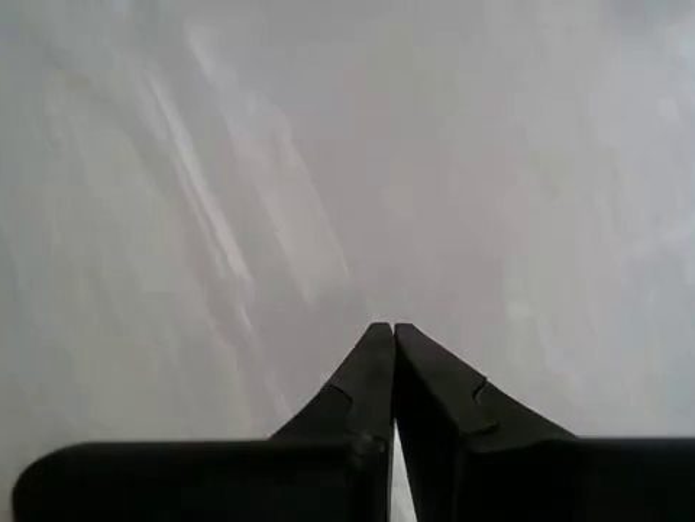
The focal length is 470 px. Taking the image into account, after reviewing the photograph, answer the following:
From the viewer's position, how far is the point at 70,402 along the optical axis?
0.27 m

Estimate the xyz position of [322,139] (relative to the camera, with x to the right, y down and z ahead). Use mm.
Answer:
(-15, -74, 289)

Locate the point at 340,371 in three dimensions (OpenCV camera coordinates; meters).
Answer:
(-0.001, 0.019, 0.079)

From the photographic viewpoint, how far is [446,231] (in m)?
0.29

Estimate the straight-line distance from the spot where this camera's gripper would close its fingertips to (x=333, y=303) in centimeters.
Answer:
17.2

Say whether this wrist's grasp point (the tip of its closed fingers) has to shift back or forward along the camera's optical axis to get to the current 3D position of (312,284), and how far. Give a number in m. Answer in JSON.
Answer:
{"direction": "forward", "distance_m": 0.172}

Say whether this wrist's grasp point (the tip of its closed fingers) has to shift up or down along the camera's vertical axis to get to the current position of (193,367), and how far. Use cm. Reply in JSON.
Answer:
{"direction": "down", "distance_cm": 4.3}

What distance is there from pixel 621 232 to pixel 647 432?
121 mm

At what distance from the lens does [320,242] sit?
0.28m

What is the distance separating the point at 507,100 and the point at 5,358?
339 mm

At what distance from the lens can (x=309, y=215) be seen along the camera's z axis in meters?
0.28

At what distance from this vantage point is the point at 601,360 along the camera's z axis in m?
0.28

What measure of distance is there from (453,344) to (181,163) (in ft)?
0.64

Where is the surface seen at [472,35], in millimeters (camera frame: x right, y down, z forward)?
(79, -143, 297)

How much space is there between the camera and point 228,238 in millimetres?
282

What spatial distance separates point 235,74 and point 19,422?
0.24 meters

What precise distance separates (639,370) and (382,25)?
0.866 ft

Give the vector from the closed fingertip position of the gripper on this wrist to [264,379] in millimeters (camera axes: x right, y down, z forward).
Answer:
(-60, 50, 166)

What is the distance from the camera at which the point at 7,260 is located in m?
0.28

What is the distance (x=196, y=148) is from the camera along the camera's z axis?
0.940 ft

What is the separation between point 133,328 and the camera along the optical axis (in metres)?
0.28

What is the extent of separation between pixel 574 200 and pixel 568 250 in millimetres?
31
